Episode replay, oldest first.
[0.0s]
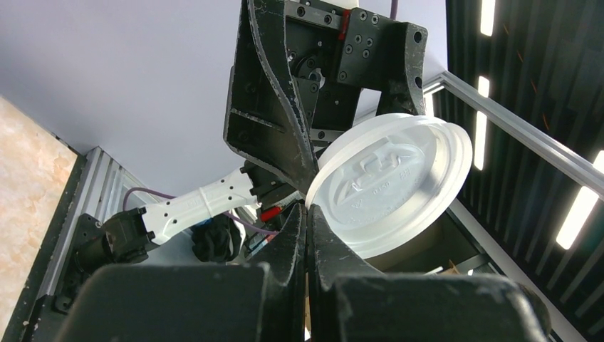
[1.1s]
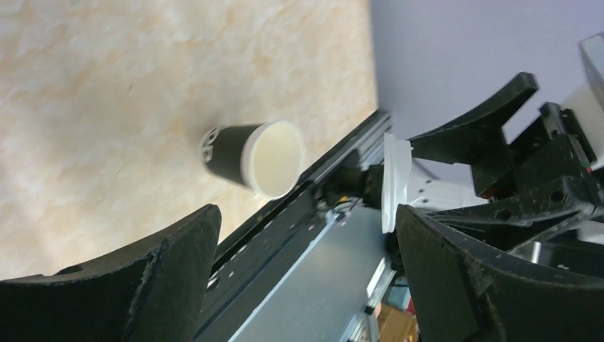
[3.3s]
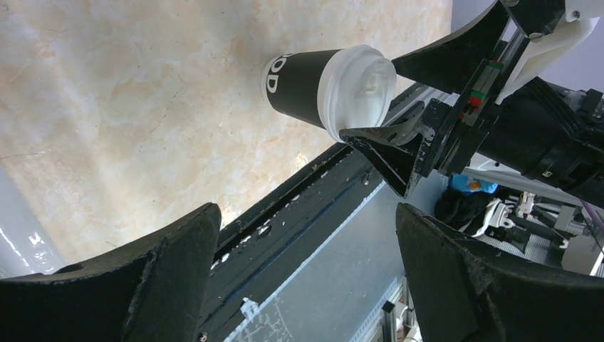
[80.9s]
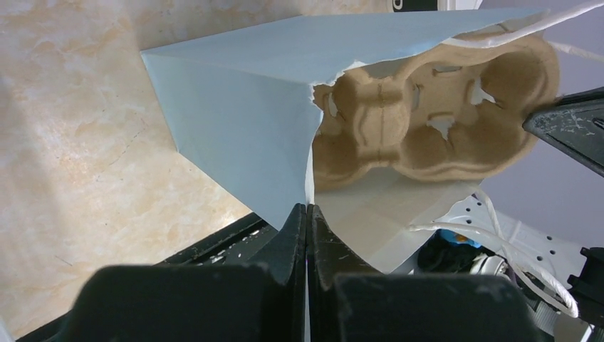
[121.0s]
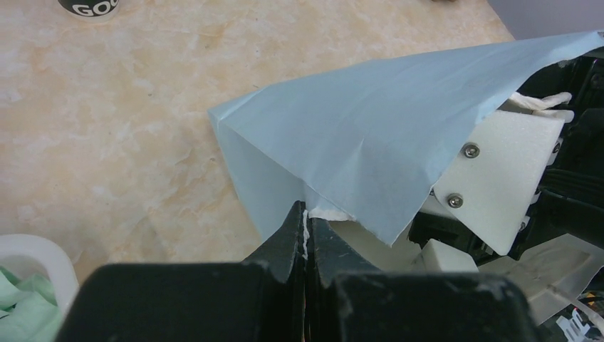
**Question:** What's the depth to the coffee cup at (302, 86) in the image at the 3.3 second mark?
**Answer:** approx. 0.284 metres

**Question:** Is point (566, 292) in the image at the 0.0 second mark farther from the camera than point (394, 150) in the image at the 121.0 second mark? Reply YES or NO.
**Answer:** YES

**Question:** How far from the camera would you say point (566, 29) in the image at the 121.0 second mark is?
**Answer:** approx. 0.577 metres

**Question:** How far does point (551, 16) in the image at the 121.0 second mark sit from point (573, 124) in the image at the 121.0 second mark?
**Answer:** approx. 0.640 metres

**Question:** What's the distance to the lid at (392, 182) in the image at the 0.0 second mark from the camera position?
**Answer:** approx. 0.178 metres

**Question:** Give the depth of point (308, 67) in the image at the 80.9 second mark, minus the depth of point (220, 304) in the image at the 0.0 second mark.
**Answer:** 0.110 metres

